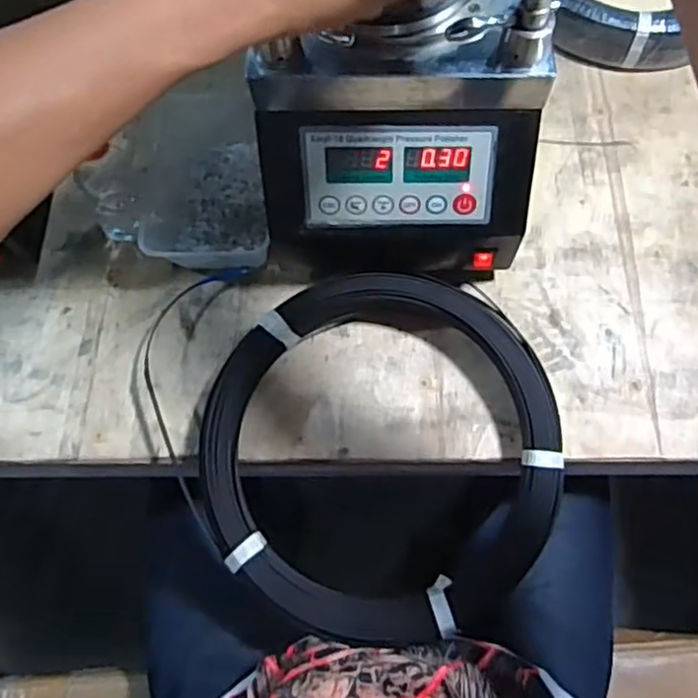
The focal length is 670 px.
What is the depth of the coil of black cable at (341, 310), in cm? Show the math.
Opposite edges: (380, 274), (380, 645)
Actual size ≈ 31.7 cm
Size in the image = 645 - 274 = 371 px
Distance from the camera = focal length * actual size / size in the image = 670 * 31.7 / 371 = 57.2 cm
